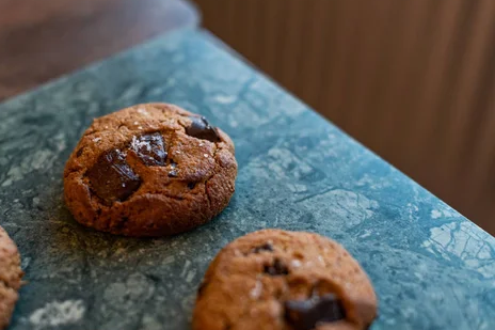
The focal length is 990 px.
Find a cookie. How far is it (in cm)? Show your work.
Pixel: (149, 172)
Opposite edges: (64, 183), (235, 161)
Span in the image = √((235 - 64)² + (183 - 161)²) = 172 px
Actual span ≈ 7.1 cm
Depth = focal length · actual span / span in the image = 990 · 7.1 / 172 = 40.9 cm
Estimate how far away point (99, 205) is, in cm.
40.2
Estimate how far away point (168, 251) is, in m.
0.396
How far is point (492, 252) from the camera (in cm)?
39.1
